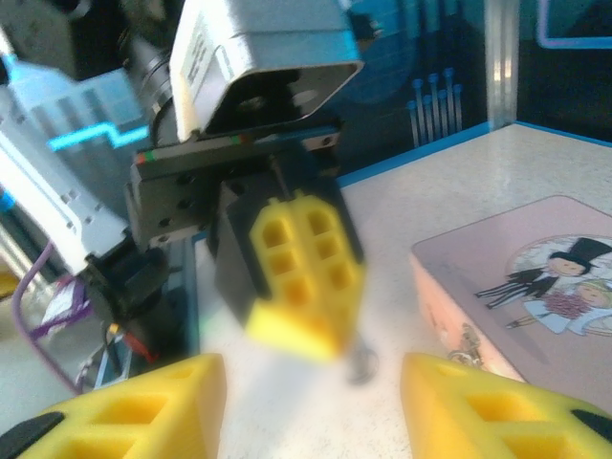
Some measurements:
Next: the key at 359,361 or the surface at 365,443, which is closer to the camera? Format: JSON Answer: {"value": "key at 359,361"}
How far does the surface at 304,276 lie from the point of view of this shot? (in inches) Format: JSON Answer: {"value_in": 5.6}
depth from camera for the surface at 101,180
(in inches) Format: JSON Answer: {"value_in": 26.2}
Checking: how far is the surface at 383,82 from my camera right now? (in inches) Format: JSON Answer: {"value_in": 29.5}
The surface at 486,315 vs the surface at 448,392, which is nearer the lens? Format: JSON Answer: {"value": "surface at 448,392"}
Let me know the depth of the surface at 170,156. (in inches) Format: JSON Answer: {"value_in": 5.4}
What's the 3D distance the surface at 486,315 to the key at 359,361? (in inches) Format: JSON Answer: {"value_in": 7.4}
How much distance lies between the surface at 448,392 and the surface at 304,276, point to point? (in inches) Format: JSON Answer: {"value_in": 3.1}
